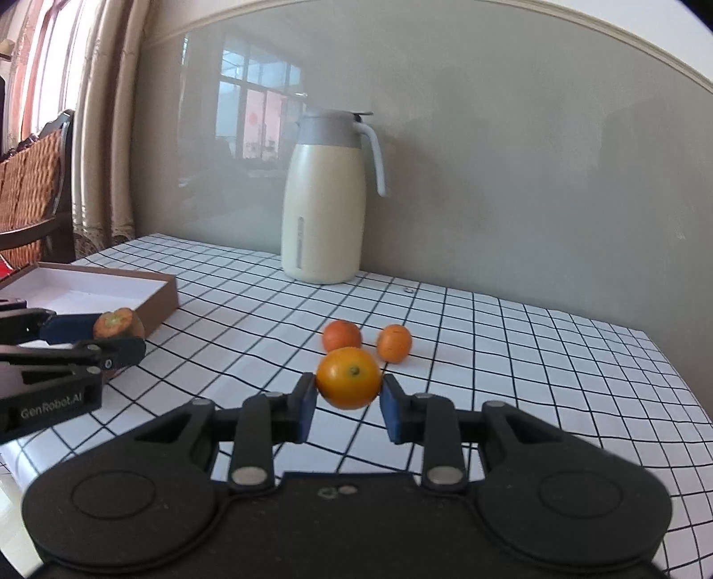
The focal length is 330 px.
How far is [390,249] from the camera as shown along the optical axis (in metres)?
0.59

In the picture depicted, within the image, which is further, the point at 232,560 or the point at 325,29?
the point at 325,29

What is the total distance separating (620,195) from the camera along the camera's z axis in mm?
408

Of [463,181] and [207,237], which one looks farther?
[207,237]

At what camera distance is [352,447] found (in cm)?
24.0

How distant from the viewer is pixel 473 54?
0.41 meters

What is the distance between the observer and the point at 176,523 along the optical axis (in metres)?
0.04

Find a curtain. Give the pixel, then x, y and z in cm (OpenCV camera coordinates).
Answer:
[103, 120], at (-62.5, -46.6, 57.7)

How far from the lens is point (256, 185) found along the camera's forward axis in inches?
24.77

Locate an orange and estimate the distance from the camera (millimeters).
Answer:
(349,377), 135 millimeters

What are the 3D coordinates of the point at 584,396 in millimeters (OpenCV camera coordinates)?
(269, 106, 298)

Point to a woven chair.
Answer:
(36, 187)

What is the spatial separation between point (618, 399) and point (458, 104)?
49.7 centimetres

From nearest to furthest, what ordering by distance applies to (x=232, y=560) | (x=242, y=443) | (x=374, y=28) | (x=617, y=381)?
(x=232, y=560) → (x=242, y=443) → (x=617, y=381) → (x=374, y=28)

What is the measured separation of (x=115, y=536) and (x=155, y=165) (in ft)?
2.94

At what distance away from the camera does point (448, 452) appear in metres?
0.07

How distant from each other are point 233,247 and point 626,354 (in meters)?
0.79

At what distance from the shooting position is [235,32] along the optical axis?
0.52 meters

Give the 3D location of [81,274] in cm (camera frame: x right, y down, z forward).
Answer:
(-41.9, -4.5, 39.6)

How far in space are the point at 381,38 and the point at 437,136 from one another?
0.21 m
